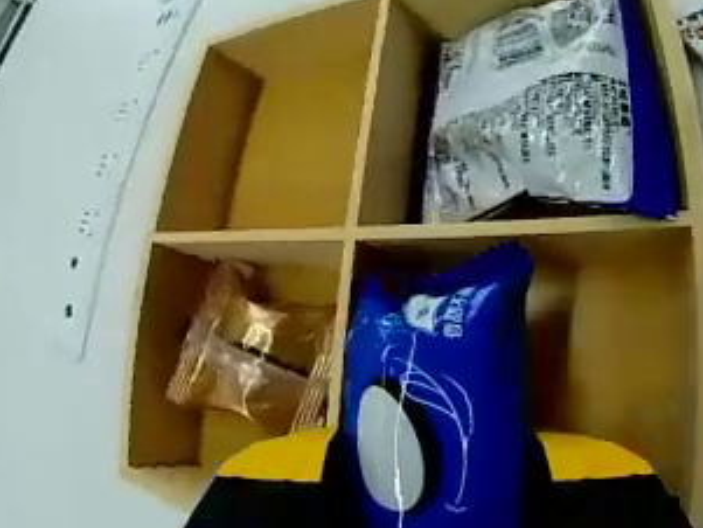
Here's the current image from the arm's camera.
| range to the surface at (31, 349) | 0.32 m |
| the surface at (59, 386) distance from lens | 0.29 m |
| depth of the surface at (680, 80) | 0.11 m |
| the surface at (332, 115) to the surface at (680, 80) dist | 0.14 m |
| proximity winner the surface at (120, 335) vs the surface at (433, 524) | the surface at (433, 524) |
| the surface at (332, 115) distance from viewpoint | 0.21 m |
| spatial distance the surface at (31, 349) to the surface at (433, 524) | 0.36 m |
